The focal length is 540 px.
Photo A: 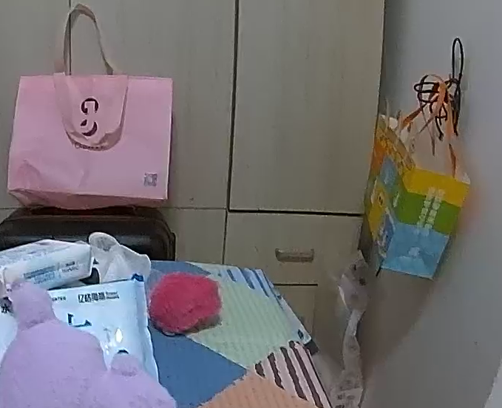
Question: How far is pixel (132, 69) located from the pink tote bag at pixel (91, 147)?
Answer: 214 mm

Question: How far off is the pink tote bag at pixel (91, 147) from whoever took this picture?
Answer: 1043 mm

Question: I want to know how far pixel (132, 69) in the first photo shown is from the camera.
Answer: 1142 mm

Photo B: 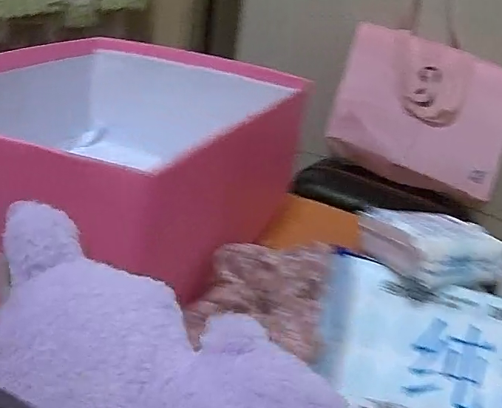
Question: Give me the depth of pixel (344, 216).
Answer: 497 mm

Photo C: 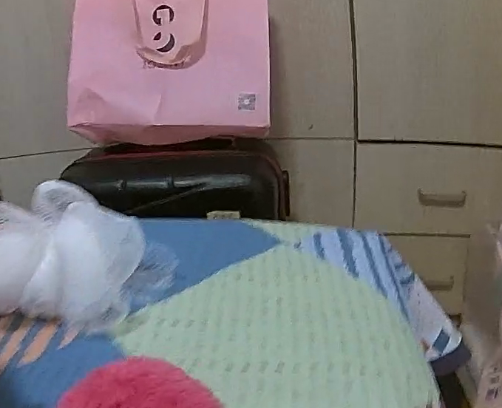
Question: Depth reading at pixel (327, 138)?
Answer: 998 mm

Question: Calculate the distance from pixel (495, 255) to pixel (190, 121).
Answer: 599 mm

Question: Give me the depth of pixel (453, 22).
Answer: 906 mm

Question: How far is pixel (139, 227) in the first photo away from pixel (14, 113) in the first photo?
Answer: 383 mm

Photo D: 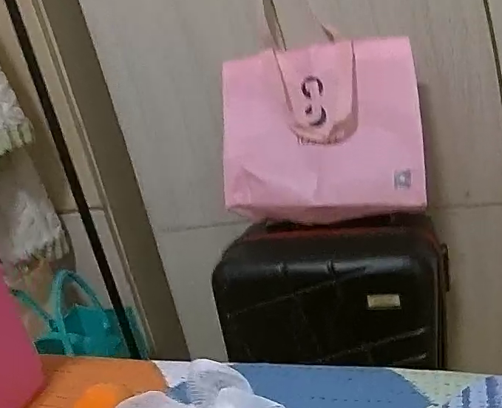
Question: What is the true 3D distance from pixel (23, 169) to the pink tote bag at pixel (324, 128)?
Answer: 749 mm

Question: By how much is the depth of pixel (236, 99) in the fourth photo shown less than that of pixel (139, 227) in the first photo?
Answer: 166 mm

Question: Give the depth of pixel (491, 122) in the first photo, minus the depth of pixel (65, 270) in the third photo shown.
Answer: 619 mm

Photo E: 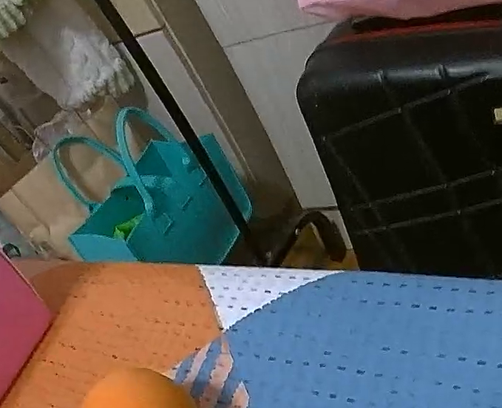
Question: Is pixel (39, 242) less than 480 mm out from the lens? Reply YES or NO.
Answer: NO

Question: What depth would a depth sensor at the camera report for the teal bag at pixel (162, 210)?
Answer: 922 mm

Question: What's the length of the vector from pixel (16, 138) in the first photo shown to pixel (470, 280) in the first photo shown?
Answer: 871 mm

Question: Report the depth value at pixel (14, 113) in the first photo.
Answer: 1105 mm

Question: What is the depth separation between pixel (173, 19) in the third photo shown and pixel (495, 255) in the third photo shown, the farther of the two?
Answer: 133 mm

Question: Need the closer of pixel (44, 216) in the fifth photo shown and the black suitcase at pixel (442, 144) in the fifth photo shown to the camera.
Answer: The black suitcase at pixel (442, 144) in the fifth photo shown

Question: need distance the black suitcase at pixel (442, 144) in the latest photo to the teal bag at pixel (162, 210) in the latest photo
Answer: 487 mm

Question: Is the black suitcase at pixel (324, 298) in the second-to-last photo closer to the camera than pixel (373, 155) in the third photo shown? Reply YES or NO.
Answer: YES

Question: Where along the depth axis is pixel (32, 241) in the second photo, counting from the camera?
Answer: 140 mm

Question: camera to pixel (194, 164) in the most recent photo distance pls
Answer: 983 mm

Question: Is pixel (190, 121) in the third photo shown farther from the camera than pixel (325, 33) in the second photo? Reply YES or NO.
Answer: NO

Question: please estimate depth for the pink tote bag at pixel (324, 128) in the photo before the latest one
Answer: 824 mm

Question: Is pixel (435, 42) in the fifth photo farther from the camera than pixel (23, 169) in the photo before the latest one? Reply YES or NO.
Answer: NO

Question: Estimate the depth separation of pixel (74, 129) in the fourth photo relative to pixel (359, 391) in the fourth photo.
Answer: 912 mm

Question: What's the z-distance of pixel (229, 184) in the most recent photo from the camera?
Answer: 1074 mm

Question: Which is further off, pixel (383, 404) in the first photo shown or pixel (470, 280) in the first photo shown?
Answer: Pixel (383, 404) in the first photo shown

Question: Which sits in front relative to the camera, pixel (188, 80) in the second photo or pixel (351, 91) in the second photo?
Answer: Pixel (188, 80) in the second photo

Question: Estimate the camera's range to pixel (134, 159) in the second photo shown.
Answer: 499 mm

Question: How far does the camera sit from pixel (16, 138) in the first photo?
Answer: 1014 mm

